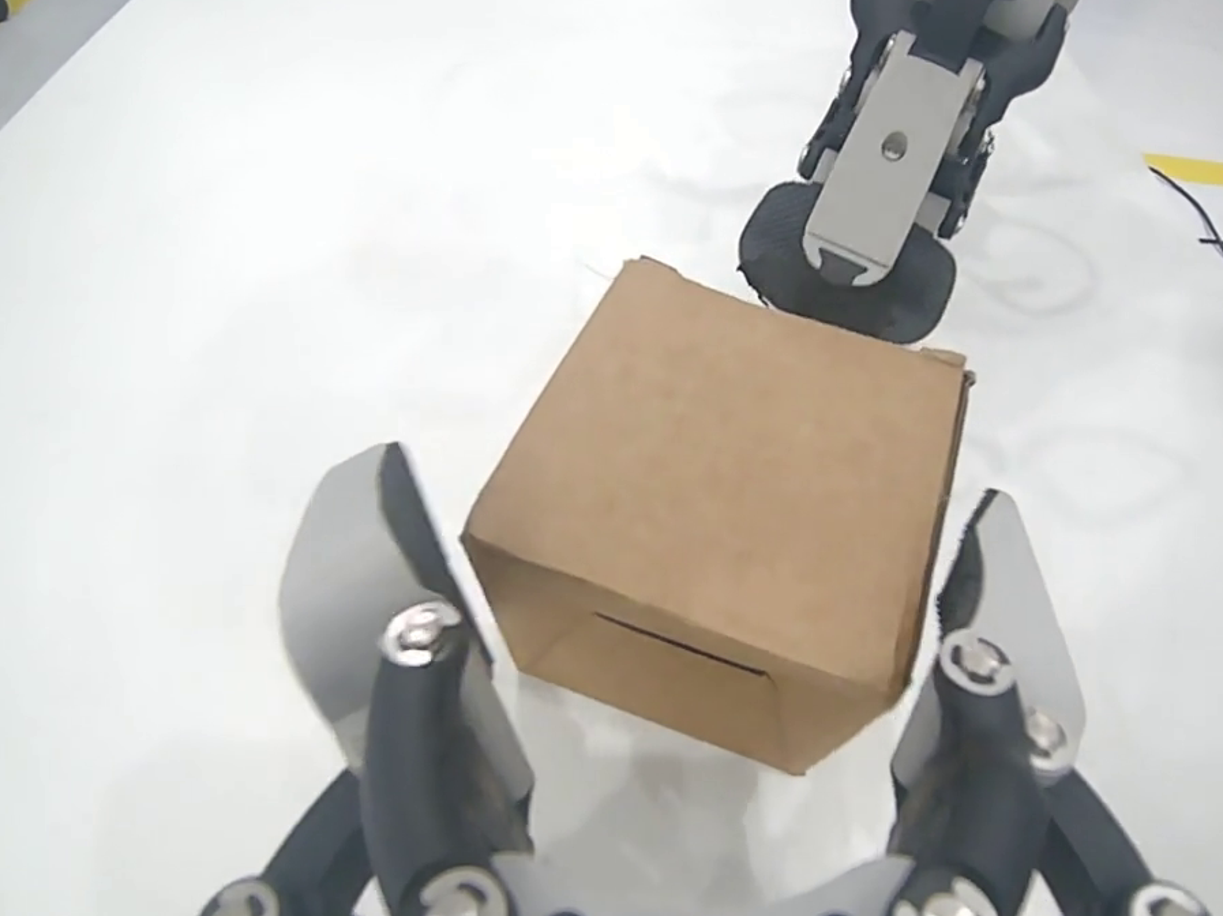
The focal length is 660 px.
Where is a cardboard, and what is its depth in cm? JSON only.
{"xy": [701, 537], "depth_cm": 11.2}
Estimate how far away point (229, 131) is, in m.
0.29
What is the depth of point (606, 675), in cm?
14.9
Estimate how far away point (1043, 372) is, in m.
0.26
